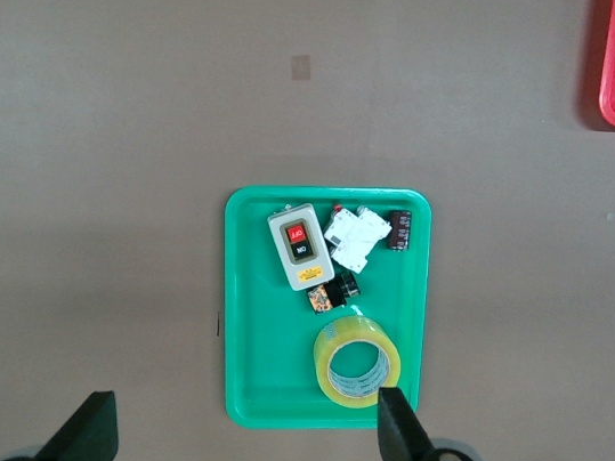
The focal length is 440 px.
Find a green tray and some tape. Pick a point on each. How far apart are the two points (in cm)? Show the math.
Green tray: pixel (272, 325), depth ≈ 61.2 cm
Tape: pixel (356, 391), depth ≈ 59.3 cm
Offset in the image plane ≈ 14.2 cm
Depth offset = 61.2 − 59.3 = 1.9 cm
Straight-line distance = √(offset in the image plane² + depth offset²) = √(14.2² + 1.9²) = 14.3 cm
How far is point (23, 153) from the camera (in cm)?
56.7
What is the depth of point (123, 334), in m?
0.610
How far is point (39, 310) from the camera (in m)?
0.602
